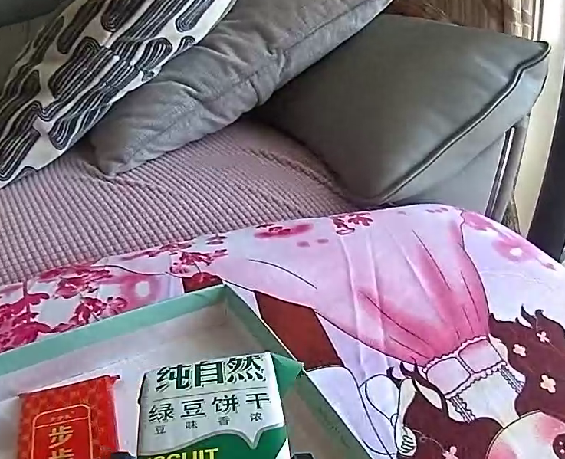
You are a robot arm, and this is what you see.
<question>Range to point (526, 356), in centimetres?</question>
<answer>27.4</answer>
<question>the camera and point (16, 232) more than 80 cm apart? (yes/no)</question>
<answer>No.</answer>
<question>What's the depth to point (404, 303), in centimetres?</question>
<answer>31.8</answer>
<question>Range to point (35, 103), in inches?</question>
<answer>16.9</answer>
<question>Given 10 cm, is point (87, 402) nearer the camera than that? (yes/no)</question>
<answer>No.</answer>
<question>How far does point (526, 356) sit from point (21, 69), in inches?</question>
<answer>21.3</answer>
